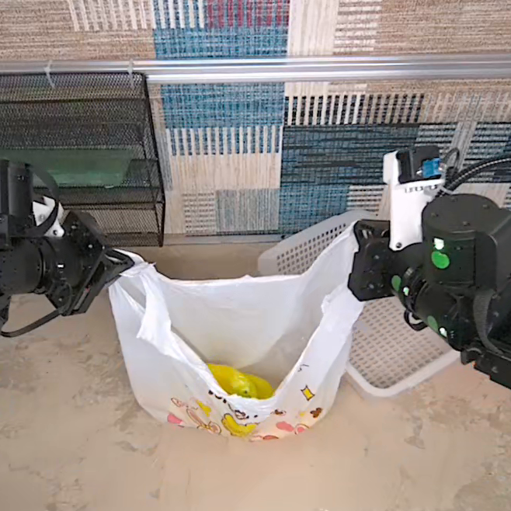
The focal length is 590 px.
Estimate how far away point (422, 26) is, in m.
0.933
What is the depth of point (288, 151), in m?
1.121
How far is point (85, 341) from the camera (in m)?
1.075
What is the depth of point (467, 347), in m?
0.497
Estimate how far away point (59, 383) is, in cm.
102.1
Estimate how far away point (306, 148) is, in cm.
112.0
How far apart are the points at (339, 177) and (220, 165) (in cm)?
23.6
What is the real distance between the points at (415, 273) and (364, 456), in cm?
49.4
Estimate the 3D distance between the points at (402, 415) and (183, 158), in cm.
61.4
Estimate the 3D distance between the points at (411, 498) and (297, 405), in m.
0.243
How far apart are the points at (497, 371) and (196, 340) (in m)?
0.539
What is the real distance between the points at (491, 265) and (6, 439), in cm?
81.5
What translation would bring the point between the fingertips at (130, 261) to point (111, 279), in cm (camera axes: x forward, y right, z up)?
-5.3, -1.2, -2.3
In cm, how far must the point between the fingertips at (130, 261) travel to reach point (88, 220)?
9.8
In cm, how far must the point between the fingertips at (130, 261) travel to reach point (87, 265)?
10.3
